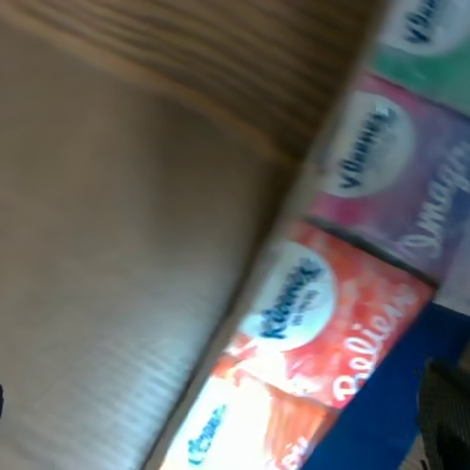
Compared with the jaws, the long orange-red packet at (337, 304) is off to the right.
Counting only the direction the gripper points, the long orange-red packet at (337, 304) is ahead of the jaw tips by 0.045 meters.
